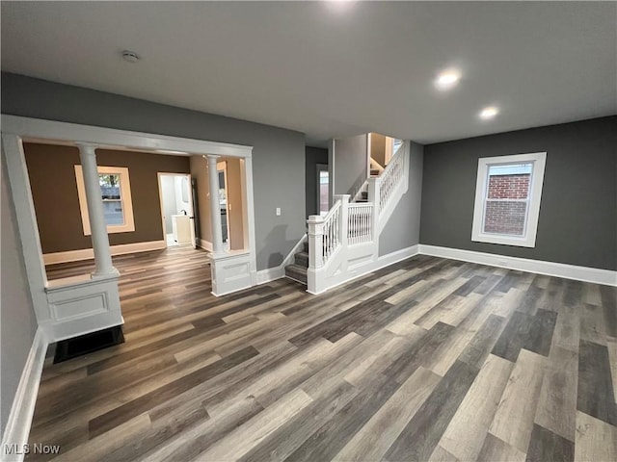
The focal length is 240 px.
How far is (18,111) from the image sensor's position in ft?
7.24

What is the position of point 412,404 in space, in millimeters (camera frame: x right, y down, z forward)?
(749, 1257, 1768)

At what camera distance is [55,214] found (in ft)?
17.8

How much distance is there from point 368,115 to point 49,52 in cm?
332

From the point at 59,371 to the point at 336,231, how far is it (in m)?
3.48

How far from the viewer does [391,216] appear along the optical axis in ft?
16.8

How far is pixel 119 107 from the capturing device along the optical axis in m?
2.69

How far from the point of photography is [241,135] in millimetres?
3666

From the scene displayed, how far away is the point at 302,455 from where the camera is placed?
1430 mm

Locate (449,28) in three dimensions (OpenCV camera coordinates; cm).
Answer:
(95, -137, 165)

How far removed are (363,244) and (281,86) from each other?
2944 millimetres

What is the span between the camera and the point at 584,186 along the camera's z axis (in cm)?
396

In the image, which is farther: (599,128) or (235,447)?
(599,128)

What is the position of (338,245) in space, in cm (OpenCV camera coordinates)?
(50, 25, 405)

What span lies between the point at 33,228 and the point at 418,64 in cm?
385

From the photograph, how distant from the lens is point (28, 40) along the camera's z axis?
1.73m

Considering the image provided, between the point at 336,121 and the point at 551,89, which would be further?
the point at 336,121

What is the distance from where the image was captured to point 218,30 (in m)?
1.66

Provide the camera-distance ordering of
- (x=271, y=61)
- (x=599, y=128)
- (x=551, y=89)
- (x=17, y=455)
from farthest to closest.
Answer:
(x=599, y=128) > (x=551, y=89) > (x=271, y=61) > (x=17, y=455)

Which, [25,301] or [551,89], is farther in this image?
[551,89]

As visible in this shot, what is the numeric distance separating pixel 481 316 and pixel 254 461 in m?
2.91

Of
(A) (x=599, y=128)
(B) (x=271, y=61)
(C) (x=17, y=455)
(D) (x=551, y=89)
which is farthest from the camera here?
(A) (x=599, y=128)

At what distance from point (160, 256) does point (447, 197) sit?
22.9 feet
